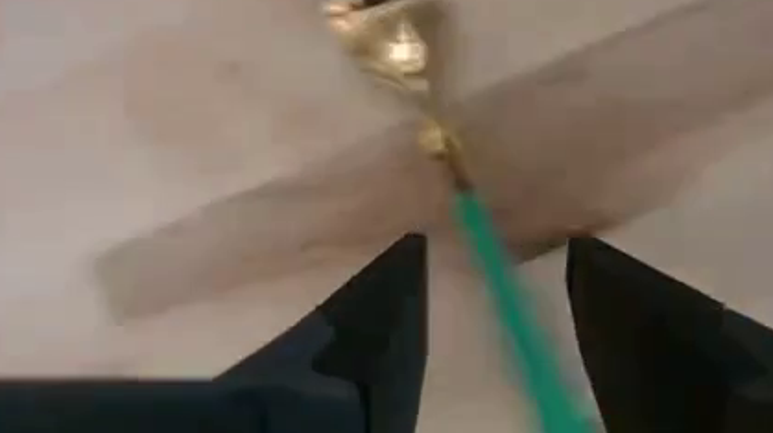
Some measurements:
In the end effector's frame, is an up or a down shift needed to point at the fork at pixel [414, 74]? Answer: Move the gripper up.
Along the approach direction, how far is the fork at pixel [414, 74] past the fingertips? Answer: Estimated 51 millimetres.
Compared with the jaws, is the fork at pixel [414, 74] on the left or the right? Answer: From what I can see, left.
